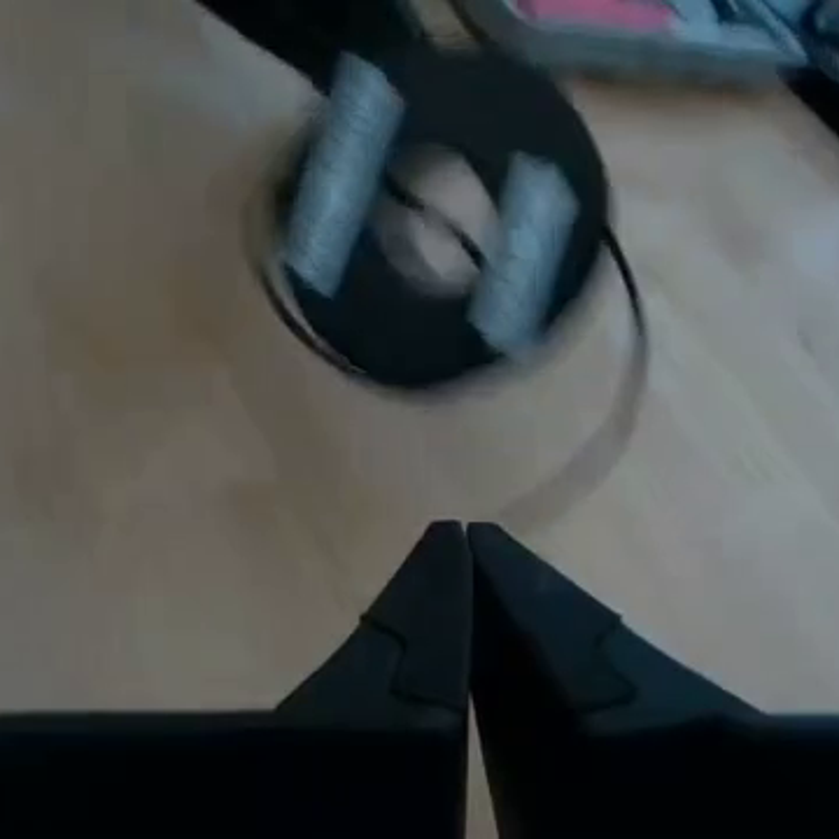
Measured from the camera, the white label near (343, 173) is 0.149 m away.
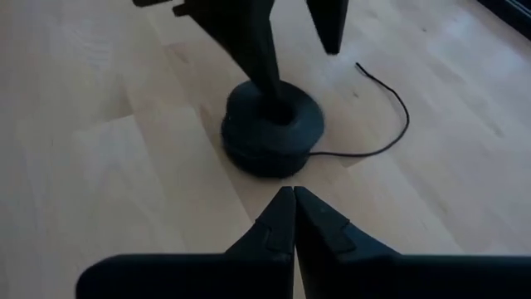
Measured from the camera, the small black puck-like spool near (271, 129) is 0.179 m away.
